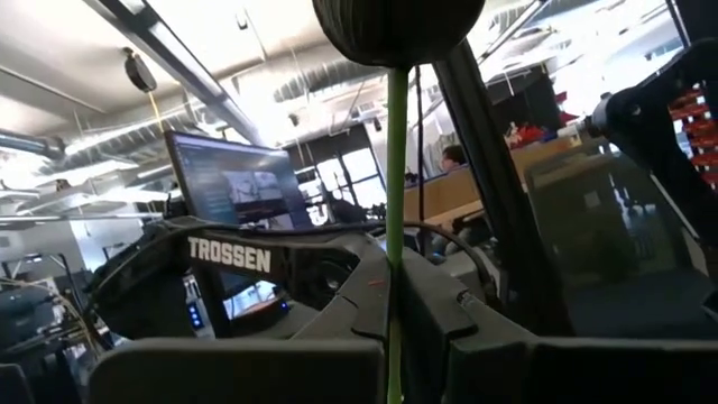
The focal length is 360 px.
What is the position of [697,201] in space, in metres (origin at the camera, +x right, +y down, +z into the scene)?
(0.400, -0.005, 0.428)

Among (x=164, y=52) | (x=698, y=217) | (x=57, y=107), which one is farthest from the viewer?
(x=57, y=107)

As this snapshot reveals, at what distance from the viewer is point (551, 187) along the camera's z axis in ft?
5.796

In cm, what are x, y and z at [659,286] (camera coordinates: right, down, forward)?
(108.5, 29.6, 131.1)

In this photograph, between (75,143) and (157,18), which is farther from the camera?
(75,143)

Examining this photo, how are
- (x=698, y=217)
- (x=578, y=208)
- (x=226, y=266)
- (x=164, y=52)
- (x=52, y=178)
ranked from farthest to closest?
1. (x=52, y=178)
2. (x=164, y=52)
3. (x=578, y=208)
4. (x=698, y=217)
5. (x=226, y=266)

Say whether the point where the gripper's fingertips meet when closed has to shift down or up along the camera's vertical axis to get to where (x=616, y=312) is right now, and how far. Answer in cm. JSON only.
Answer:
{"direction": "down", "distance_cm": 34.6}

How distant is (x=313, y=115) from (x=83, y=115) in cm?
253.4

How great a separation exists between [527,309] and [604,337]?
97.4 centimetres

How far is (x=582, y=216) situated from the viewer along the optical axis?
5.462 feet

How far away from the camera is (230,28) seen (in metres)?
3.444

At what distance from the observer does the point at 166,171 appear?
473.8cm

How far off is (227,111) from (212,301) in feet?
9.766

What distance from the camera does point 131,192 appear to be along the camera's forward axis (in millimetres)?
4667

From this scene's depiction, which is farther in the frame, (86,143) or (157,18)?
(86,143)

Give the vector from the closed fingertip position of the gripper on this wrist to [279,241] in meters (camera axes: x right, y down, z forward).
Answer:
(-0.078, 0.011, 0.193)

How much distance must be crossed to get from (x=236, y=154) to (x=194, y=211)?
330 mm

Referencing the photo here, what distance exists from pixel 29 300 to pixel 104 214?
1.505 m

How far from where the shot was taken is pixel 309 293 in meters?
0.280

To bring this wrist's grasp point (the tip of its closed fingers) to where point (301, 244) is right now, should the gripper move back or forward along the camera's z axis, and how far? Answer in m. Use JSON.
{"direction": "forward", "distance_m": 0.177}

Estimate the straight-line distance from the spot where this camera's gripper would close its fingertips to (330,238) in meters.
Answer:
0.185

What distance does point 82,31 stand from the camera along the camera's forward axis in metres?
2.913

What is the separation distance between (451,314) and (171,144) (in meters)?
0.957

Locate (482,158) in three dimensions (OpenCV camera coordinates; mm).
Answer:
(129, -50, 386)

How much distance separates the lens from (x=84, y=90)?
11.623ft

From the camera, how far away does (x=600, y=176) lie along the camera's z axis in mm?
1671
